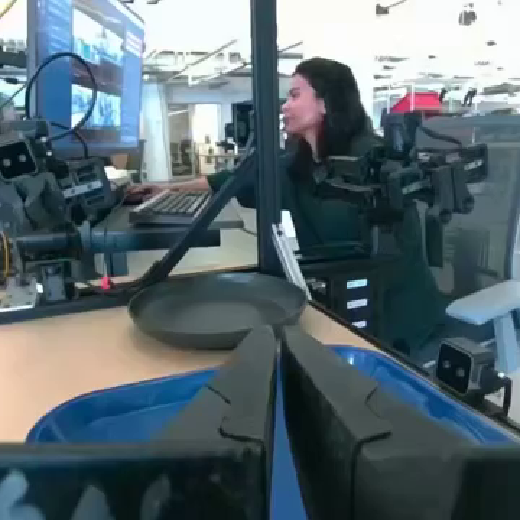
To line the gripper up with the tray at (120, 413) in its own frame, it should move 126 millimeters left and 246 millimeters down.
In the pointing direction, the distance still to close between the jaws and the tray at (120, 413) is 292 millimeters.
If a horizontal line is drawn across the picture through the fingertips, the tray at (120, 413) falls below it.
